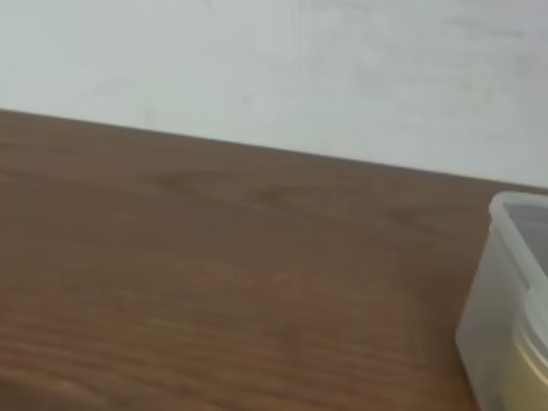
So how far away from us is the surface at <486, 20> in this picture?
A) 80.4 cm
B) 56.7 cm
B)
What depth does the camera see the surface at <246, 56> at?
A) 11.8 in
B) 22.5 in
B)
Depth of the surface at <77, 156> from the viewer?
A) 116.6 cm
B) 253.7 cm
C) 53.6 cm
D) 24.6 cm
C)
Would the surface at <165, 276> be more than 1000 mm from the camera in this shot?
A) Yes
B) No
B)
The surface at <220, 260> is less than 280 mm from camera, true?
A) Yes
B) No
B)
